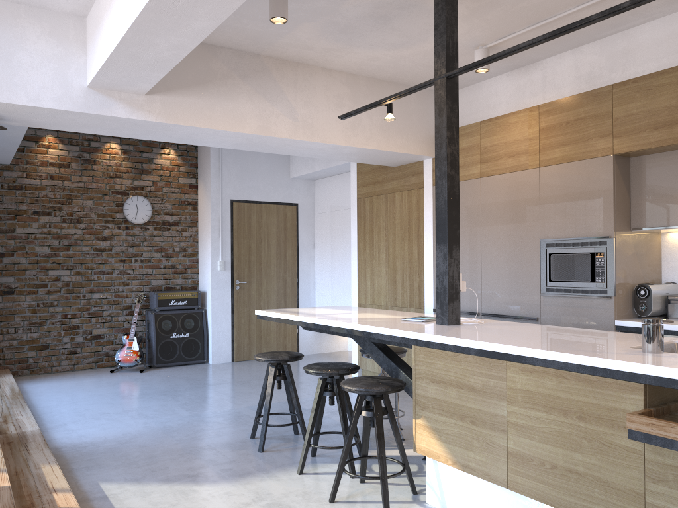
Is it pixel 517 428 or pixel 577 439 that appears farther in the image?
pixel 517 428

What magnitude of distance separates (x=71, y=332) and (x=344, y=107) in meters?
4.44

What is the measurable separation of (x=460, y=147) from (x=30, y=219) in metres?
4.95

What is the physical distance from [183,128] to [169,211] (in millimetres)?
3635

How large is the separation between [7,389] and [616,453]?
539 cm

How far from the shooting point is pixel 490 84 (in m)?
5.09

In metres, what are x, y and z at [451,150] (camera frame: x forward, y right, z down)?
(3.35, 0.64, -0.64)

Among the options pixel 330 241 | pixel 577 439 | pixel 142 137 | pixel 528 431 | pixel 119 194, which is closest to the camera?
pixel 577 439

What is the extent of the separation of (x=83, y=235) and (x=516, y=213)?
16.8 feet

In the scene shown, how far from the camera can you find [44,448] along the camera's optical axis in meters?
3.74

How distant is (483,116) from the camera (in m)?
5.16

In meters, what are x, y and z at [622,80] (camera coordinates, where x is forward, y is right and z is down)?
(4.08, 1.97, -1.27)

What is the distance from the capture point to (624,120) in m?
3.91

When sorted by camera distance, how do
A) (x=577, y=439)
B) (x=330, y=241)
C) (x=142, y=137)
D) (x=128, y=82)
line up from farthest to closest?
1. (x=330, y=241)
2. (x=142, y=137)
3. (x=128, y=82)
4. (x=577, y=439)

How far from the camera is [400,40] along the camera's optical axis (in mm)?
4216

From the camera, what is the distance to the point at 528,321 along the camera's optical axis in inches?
180

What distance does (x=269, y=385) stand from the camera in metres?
4.06

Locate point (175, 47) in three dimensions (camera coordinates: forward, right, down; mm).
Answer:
(3134, -875, -1149)

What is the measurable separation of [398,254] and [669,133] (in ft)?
9.10

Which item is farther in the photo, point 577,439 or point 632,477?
point 577,439

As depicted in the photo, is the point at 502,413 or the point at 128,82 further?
the point at 128,82

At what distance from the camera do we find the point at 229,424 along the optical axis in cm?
463

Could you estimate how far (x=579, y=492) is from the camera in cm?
223
